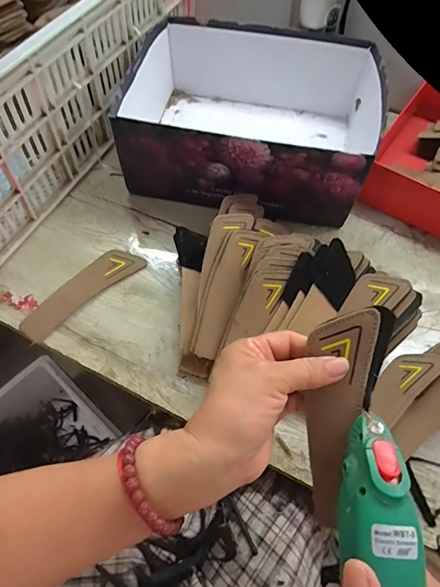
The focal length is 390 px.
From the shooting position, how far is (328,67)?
616mm

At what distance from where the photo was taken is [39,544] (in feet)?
0.741

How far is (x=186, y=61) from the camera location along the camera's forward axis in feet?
2.107

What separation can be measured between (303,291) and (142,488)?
0.820 ft

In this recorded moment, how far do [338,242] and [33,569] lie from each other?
36.8 centimetres

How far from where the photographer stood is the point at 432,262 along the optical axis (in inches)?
20.12

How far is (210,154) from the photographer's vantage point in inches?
18.40

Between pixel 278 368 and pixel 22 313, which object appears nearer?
pixel 278 368

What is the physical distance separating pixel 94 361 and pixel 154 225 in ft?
0.652

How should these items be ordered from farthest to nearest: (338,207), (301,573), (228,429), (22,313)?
1. (338,207)
2. (22,313)
3. (301,573)
4. (228,429)

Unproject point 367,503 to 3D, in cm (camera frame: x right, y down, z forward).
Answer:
(8.3, 11.8, 22.2)

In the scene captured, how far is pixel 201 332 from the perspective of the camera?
1.335 ft

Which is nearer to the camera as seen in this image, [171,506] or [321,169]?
[171,506]

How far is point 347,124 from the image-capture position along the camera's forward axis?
65.8 cm

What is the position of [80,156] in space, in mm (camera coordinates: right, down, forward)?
(-200, -197, 568)

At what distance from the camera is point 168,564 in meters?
0.348

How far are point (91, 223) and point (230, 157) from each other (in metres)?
0.209

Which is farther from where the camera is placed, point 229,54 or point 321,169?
point 229,54

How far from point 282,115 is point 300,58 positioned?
0.086m

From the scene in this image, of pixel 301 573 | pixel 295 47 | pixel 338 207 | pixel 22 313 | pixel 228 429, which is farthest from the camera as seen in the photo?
pixel 295 47

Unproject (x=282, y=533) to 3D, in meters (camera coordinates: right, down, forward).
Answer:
(0.057, 0.222, 0.365)

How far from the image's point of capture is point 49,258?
0.492 m

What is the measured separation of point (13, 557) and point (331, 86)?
70.1 centimetres
